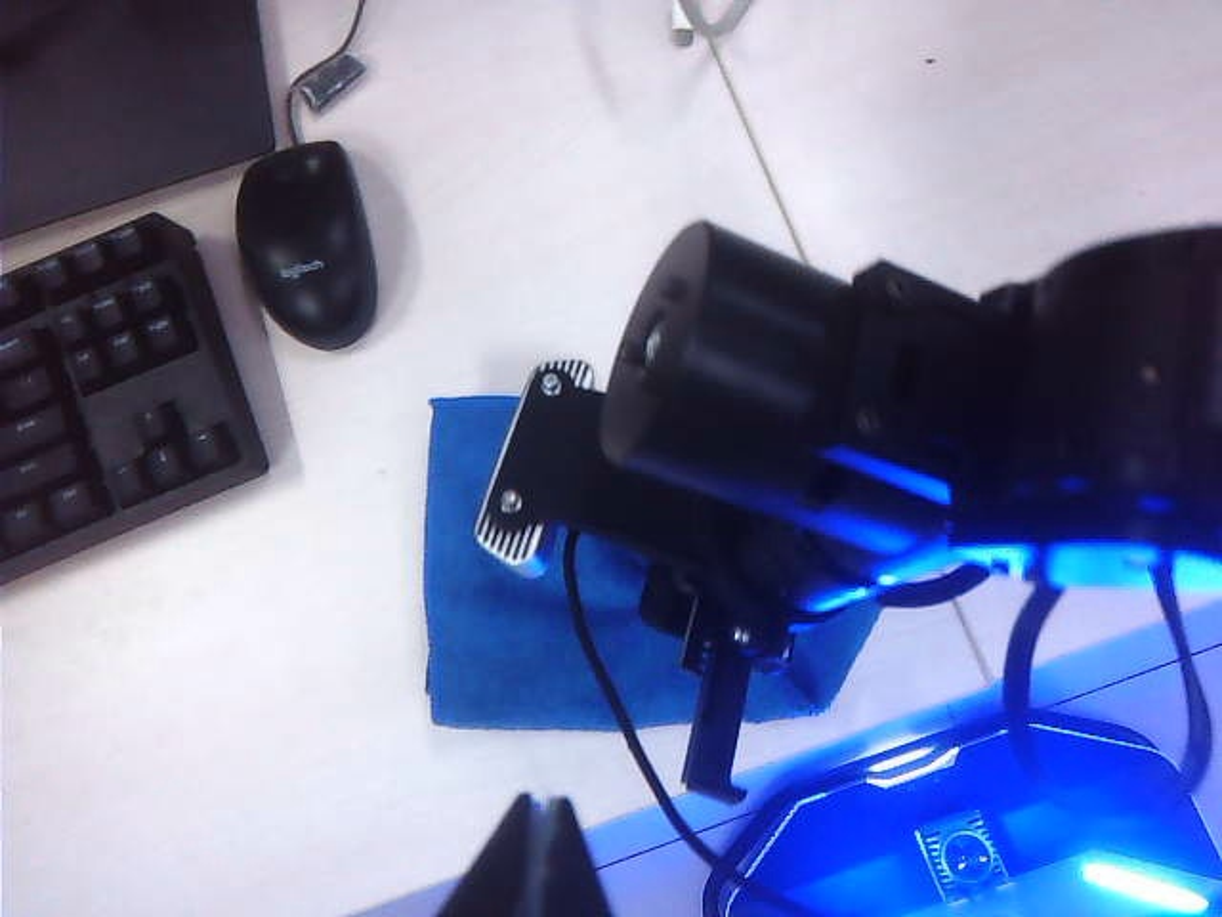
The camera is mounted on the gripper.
What's the distance to the table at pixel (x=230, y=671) from the camera position?
a: 41 cm
b: 29 cm
a
need width of the black mouse
a: 3 cm
b: 4 cm
c: 9 cm
d: 6 cm
d
So how far away from us is the black keyboard in this picture?
a: 59 cm
b: 41 cm
b
wondering how long the black mouse is
a: 7 cm
b: 10 cm
b
